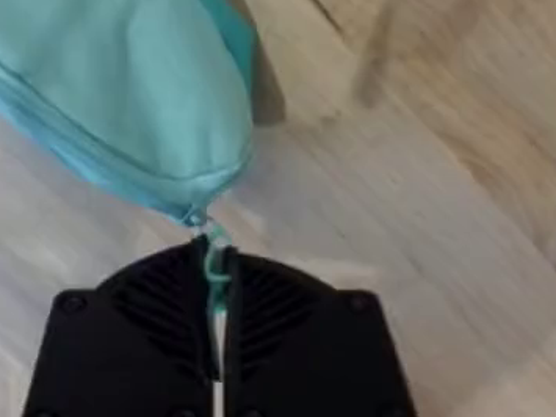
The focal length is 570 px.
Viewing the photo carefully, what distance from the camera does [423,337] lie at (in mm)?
289

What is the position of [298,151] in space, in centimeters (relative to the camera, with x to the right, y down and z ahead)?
(0.8, -2.5, 24.9)

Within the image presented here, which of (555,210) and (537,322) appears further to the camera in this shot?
(537,322)

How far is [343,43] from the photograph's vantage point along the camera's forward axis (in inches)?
8.78

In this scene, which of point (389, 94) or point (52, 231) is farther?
point (52, 231)

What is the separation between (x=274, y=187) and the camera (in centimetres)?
26.0

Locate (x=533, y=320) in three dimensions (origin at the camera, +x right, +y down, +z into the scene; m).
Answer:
(0.114, 0.051, 0.273)

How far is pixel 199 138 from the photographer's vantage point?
0.203 m

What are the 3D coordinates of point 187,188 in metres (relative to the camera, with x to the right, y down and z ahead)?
(-0.032, -0.007, 0.201)

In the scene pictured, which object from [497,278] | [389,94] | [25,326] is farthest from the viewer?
[25,326]

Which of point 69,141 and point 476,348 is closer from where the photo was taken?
point 69,141

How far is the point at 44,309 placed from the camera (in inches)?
13.10

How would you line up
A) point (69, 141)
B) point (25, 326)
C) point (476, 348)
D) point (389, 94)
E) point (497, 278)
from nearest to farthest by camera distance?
1. point (69, 141)
2. point (389, 94)
3. point (497, 278)
4. point (476, 348)
5. point (25, 326)

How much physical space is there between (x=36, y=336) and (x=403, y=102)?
0.261 metres

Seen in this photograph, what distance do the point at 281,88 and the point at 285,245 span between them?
0.077m

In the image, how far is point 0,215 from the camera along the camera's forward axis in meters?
0.300

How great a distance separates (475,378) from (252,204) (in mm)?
142

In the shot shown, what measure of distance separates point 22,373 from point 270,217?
0.224 metres

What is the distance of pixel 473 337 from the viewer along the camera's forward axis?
28.3 cm

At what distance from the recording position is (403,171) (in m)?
0.246

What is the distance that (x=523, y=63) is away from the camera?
21.7 centimetres

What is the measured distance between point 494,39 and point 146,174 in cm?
13.2

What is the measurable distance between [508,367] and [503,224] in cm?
8.2
